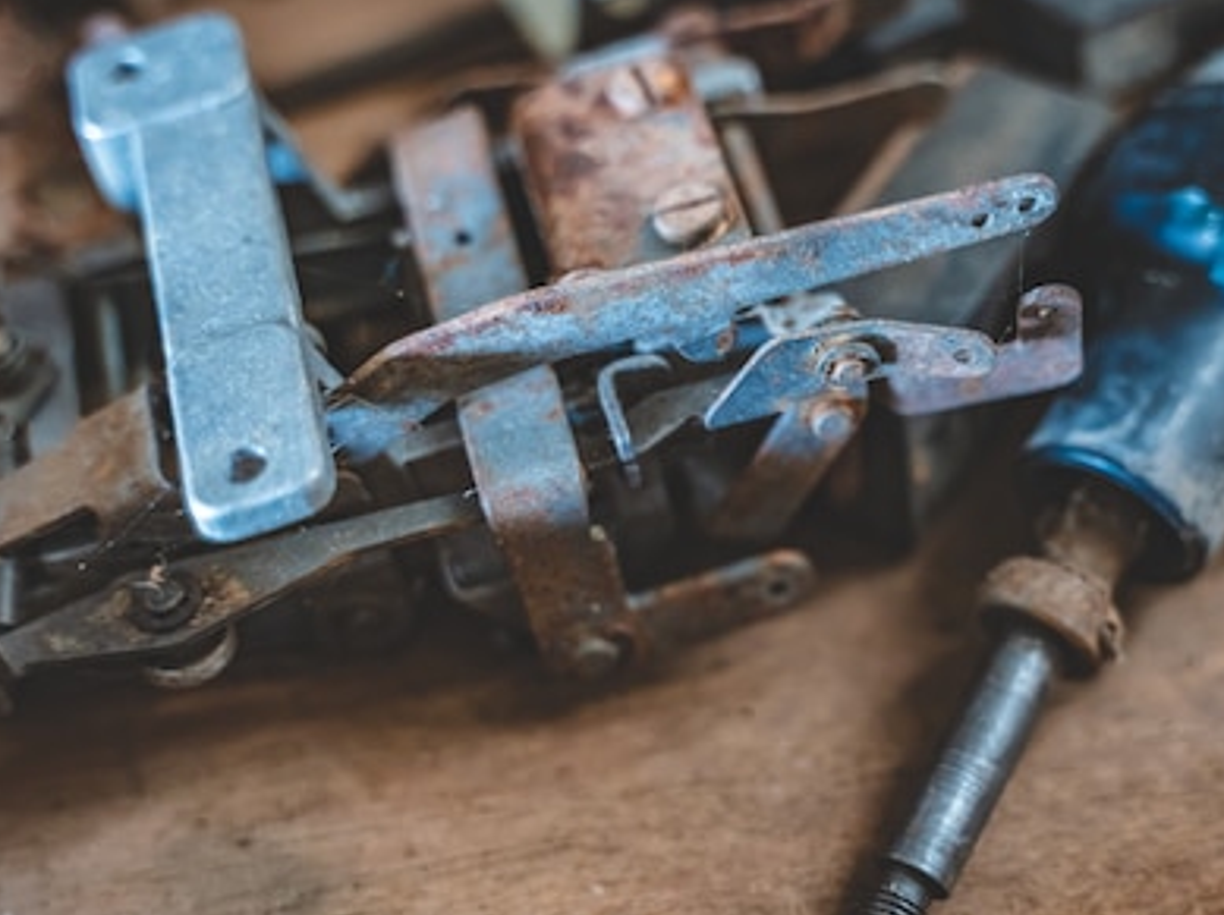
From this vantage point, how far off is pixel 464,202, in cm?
32.0
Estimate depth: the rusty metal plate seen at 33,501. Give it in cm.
30.3
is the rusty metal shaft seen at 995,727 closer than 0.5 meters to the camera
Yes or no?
Yes.
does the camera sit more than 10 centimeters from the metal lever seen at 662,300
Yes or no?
Yes.
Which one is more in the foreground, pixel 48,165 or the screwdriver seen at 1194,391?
screwdriver seen at 1194,391
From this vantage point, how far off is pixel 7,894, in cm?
31.1
